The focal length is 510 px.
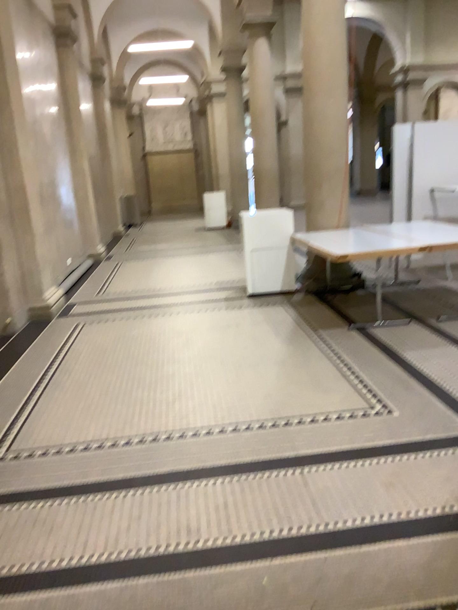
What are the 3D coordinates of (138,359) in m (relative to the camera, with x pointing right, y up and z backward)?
(-0.79, -0.54, -4.49)

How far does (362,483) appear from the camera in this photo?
8.22ft

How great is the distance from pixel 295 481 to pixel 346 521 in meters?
0.38

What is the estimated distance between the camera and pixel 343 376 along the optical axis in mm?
3830

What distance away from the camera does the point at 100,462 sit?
287 centimetres

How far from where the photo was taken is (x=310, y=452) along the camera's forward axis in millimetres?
2799

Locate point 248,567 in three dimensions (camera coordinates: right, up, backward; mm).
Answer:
(80, -1066, -2014)

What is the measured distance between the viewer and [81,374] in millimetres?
4246

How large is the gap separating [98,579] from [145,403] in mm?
1651

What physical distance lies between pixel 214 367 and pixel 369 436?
1.59 m

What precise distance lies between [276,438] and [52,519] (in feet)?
4.20

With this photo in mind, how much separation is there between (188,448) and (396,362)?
75.6 inches

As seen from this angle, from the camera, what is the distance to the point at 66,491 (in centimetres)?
262

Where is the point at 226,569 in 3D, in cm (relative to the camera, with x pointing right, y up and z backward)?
(-1, -107, -201)

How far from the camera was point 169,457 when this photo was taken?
2.87 m

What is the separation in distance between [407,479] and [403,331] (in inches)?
94.6

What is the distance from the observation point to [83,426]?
3311 millimetres

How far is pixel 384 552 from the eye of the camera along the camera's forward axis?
80.3 inches
